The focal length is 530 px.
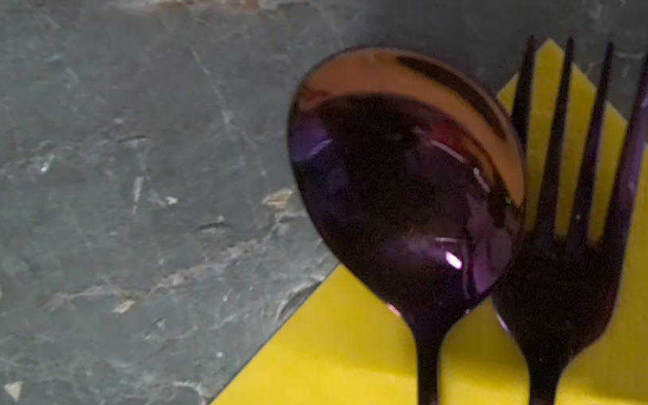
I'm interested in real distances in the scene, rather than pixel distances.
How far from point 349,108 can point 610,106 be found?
0.045m

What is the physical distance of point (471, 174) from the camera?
7.4 centimetres

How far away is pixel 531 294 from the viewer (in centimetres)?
9.4

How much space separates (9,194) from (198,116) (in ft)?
0.168

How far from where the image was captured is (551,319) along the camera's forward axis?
94 mm

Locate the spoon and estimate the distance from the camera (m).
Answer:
[406, 176], 0.077 m

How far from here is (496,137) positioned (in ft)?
0.241

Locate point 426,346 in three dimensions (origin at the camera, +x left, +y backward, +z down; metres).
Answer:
(-0.021, -0.106, 0.026)

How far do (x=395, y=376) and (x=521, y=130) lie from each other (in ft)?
0.186

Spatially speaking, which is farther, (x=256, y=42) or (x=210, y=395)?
(x=210, y=395)

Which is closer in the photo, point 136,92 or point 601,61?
point 601,61

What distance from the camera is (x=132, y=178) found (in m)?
0.127

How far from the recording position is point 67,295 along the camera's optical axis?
145 millimetres

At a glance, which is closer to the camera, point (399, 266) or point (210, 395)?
point (399, 266)

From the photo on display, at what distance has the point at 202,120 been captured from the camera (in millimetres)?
116

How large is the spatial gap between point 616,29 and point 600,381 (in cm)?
6.4

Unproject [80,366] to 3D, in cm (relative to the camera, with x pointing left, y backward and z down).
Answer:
(5.3, -15.1, 3.5)

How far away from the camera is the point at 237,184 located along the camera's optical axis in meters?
0.117
